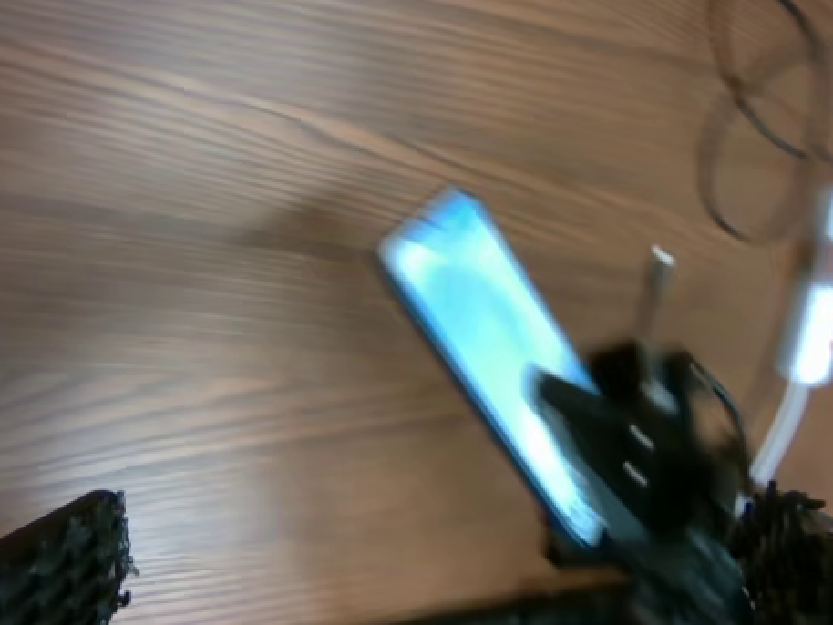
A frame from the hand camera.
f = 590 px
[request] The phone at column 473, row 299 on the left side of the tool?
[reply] No
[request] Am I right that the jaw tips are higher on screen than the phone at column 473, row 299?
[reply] No
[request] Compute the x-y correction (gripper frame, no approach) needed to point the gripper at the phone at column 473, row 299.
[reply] 0.9 inches to the right and 1.3 inches down
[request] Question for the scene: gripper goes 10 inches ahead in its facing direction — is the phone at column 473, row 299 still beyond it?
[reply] No
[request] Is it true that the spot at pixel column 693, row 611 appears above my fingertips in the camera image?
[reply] No
